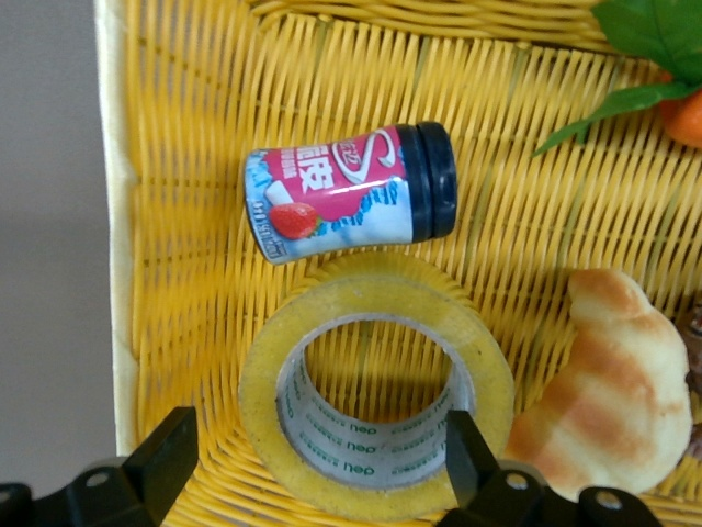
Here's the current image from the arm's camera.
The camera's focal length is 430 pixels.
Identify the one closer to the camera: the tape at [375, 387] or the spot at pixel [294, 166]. The spot at pixel [294, 166].
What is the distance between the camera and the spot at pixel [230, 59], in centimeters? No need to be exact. 18 centimeters.
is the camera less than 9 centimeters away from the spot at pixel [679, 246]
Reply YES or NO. NO.
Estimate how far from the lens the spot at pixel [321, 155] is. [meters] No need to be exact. 0.16 meters.
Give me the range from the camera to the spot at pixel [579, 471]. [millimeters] 165 millimeters.
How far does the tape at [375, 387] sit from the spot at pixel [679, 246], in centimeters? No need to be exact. 17 centimeters.
